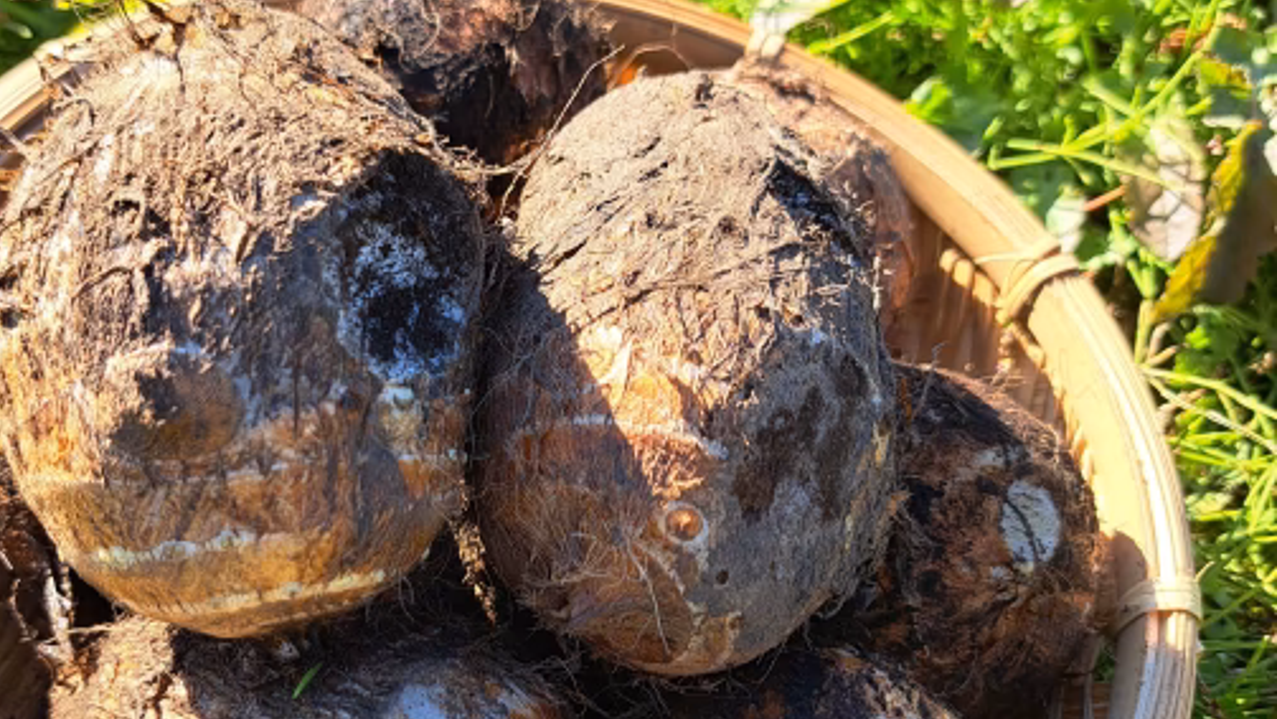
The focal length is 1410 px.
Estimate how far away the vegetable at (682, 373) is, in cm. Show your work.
Endpoints: (690, 70), (690, 676)
Actual size ≈ 12.3 cm
Size in pixels = 676 − 70 = 606 px
Depth = focal length × actual size ÷ size in pixels = 1410 × 12.3 ÷ 606 = 28.6 cm
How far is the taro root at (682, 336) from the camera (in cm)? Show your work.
Endpoints: (682, 71), (682, 677)
Actual size ≈ 12.3 cm
Size in pixels = 677 − 71 = 606 px
Depth = focal length × actual size ÷ size in pixels = 1410 × 12.3 ÷ 606 = 28.6 cm
